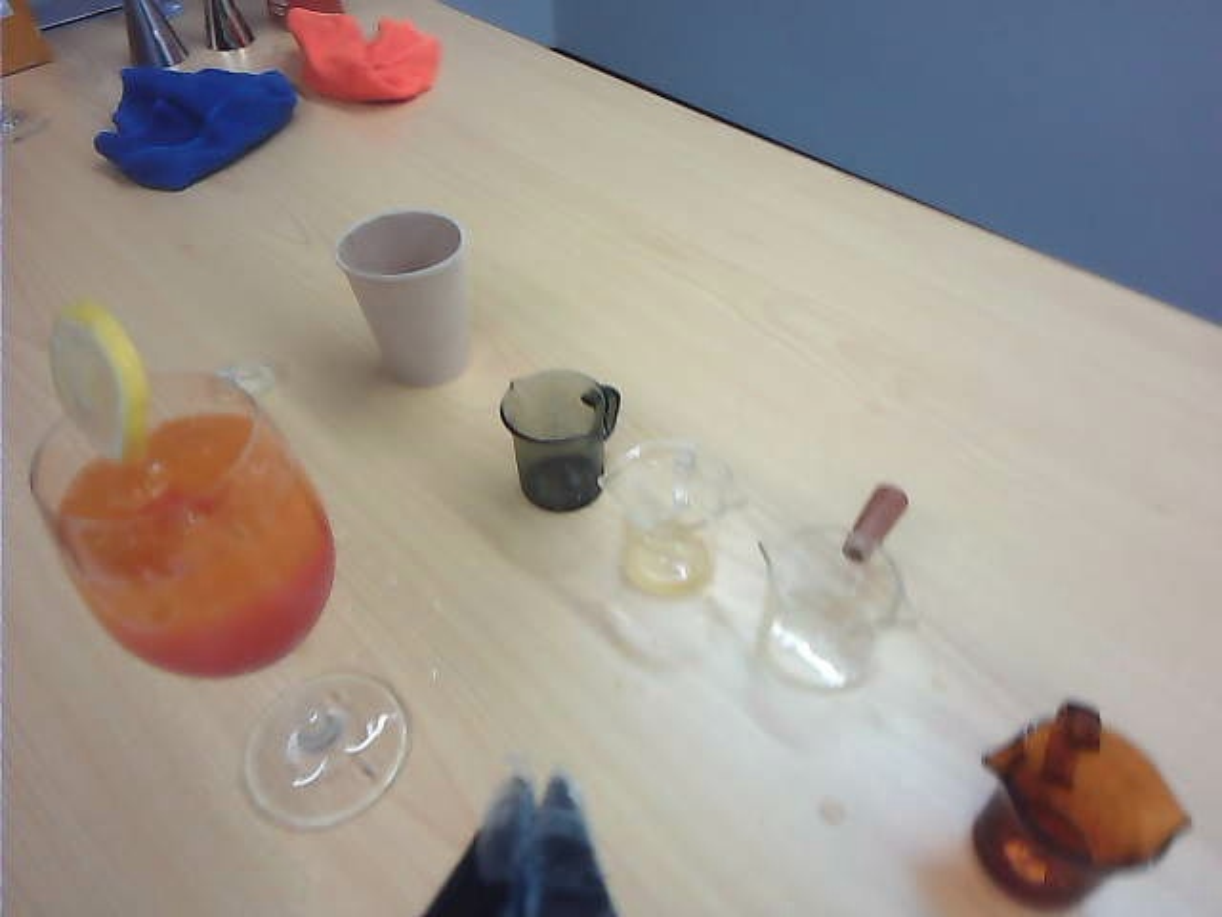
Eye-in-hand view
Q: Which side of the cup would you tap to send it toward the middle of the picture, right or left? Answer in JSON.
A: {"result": "left"}
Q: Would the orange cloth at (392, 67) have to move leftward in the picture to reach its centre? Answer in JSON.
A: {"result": "no"}
